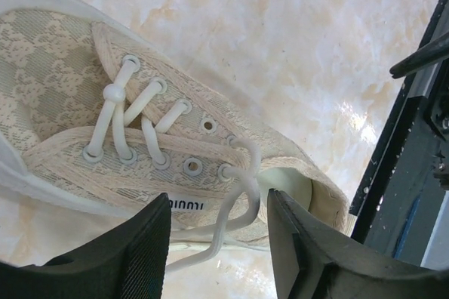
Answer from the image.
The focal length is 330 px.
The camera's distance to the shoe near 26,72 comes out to 5.6 inches.
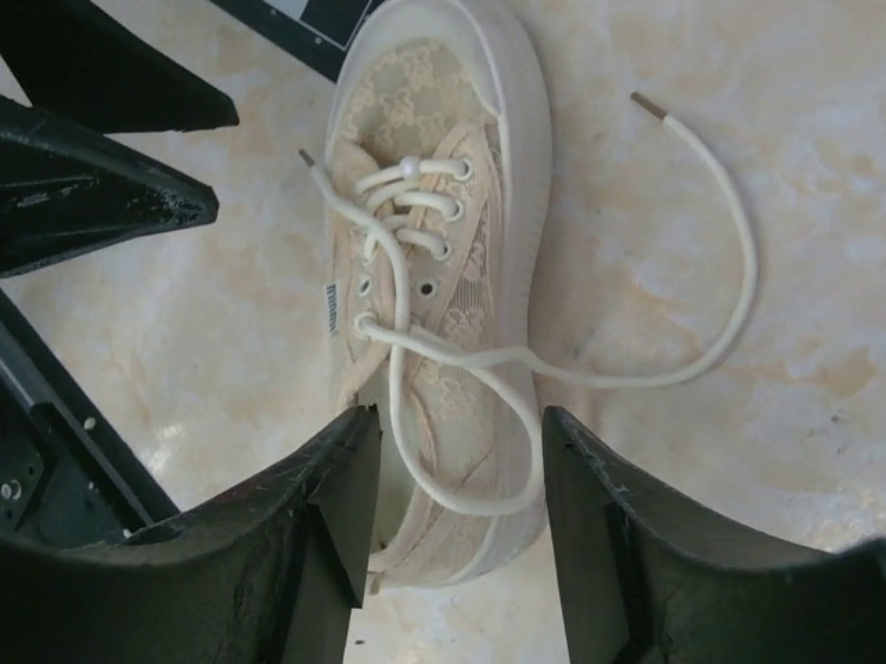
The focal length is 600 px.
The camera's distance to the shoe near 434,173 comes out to 8.9 inches.
